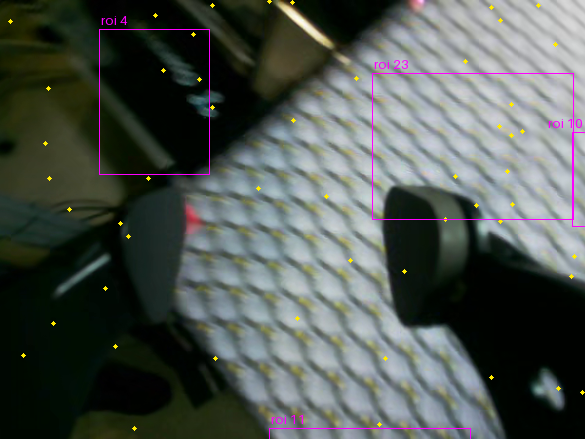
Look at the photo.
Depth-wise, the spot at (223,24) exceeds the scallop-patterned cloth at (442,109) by 547 mm.
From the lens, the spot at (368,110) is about 316 mm away.
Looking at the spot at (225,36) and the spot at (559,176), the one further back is the spot at (225,36).
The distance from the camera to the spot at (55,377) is 62 mm.
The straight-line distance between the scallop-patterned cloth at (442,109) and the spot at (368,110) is 70 mm.
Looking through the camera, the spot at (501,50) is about 327 mm away.
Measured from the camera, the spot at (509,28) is 334 mm away.
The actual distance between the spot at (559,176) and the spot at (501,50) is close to 137 mm.
